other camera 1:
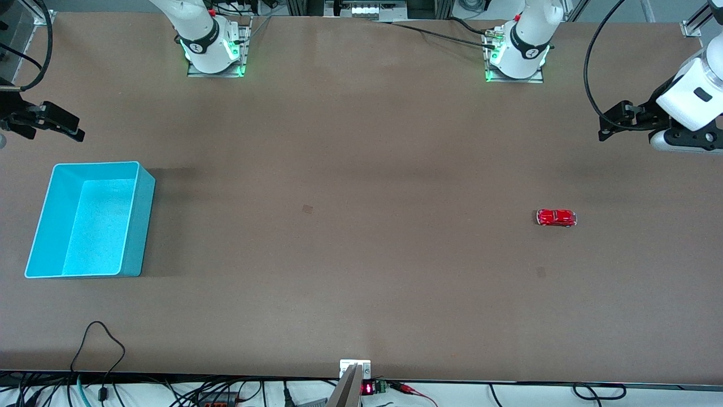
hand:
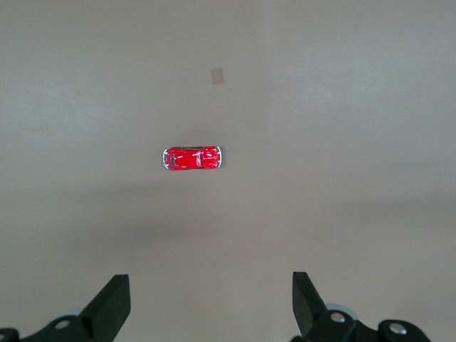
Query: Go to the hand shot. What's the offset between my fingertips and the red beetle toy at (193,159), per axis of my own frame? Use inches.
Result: 2.4 inches to the left, 2.3 inches up and 15.0 inches forward.
